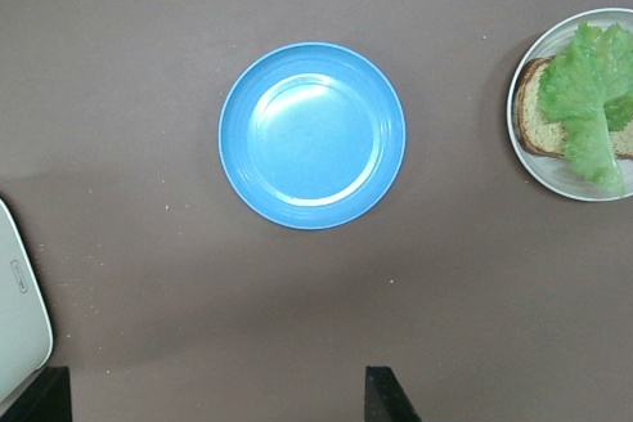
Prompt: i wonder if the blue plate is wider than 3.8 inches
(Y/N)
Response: Y

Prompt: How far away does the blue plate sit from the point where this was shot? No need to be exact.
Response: 22 inches

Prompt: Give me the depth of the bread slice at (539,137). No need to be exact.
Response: 21 inches

